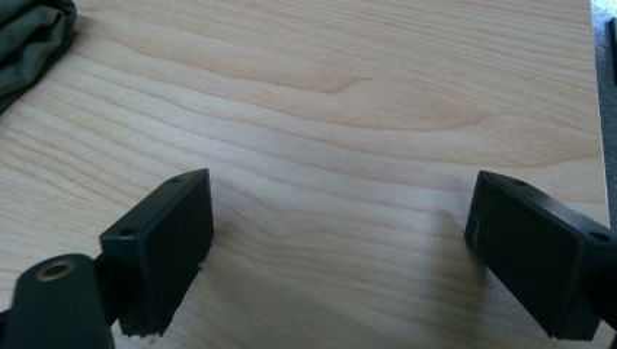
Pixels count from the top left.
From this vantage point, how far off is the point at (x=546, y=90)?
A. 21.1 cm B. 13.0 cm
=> B
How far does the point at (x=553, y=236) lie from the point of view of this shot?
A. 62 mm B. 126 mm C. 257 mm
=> A
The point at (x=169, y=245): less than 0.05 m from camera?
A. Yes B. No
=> B
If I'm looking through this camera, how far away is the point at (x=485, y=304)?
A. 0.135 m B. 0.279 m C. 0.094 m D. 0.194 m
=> C
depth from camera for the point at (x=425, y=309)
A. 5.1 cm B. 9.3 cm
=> B
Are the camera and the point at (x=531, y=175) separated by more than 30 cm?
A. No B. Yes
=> A
